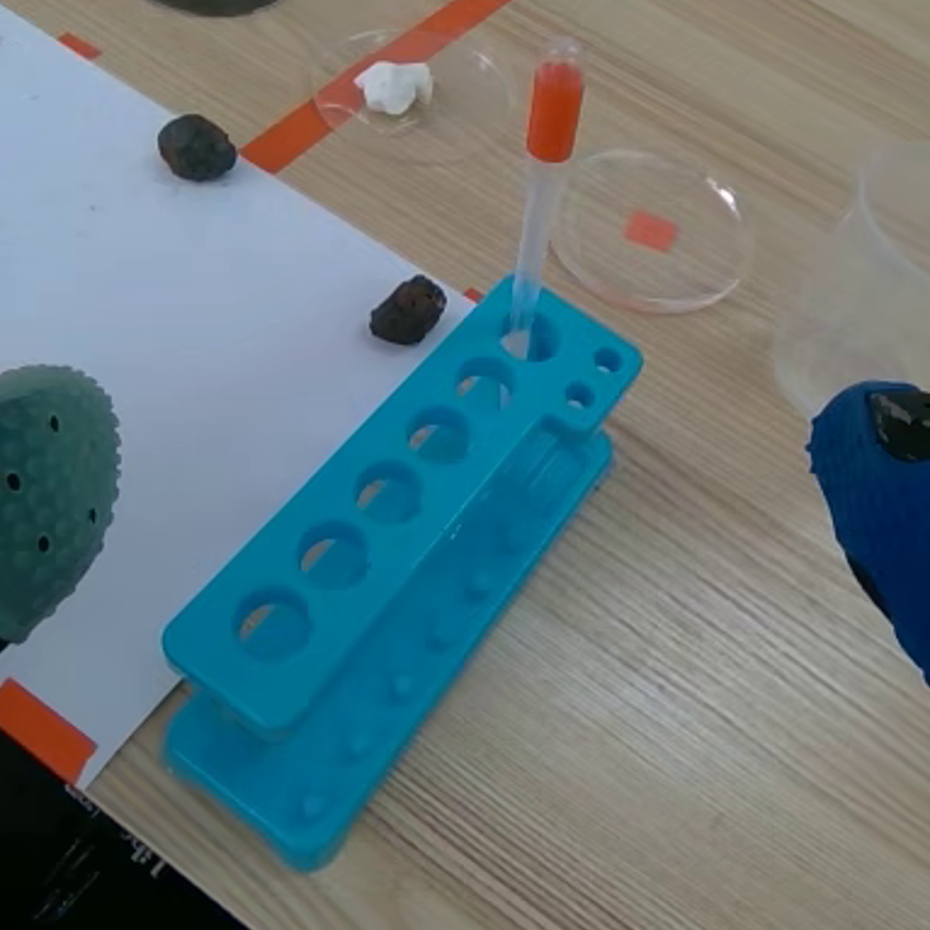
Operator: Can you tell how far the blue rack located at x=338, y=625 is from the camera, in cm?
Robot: 22.5 cm
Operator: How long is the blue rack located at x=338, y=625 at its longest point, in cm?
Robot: 16.9 cm
